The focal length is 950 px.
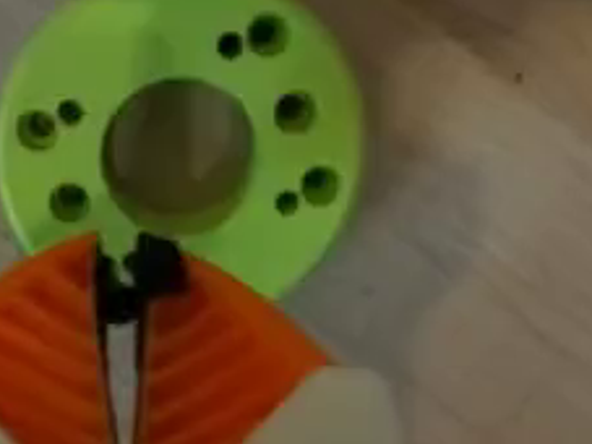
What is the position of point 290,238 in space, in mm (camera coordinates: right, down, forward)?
(-2, 4, 243)

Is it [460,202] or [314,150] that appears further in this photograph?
[460,202]

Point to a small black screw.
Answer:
(149, 267)

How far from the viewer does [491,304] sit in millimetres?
280

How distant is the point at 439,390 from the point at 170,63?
0.405ft

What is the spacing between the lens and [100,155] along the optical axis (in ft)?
0.75

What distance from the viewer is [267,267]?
0.798ft

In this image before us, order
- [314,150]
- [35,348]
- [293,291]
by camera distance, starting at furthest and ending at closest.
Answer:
[293,291], [314,150], [35,348]

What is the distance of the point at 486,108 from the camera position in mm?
266

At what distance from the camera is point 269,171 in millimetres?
238

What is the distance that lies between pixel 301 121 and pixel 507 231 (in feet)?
0.23

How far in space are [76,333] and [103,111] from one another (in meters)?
0.07

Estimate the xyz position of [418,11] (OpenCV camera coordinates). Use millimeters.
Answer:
(30, -53, 256)

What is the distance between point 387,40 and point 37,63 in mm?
91

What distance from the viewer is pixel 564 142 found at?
273mm

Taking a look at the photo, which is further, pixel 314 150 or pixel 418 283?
pixel 418 283

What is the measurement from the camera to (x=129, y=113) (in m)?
0.24

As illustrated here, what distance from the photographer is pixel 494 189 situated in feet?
0.89
